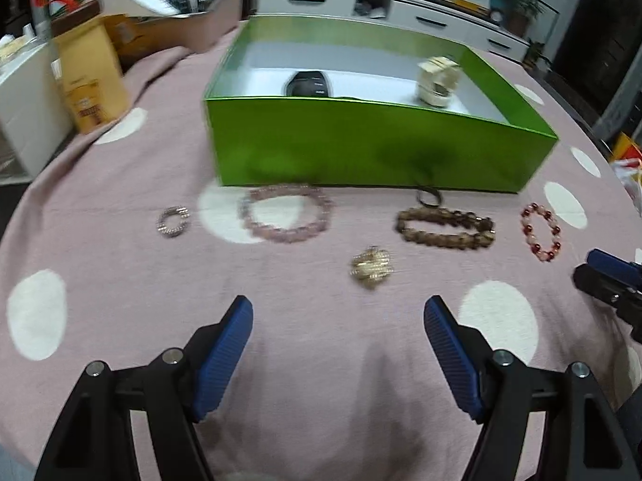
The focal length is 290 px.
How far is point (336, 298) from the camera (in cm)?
16.5
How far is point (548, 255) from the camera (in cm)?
20.2
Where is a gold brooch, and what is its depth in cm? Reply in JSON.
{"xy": [371, 267], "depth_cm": 16.7}
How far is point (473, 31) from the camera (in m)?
1.576
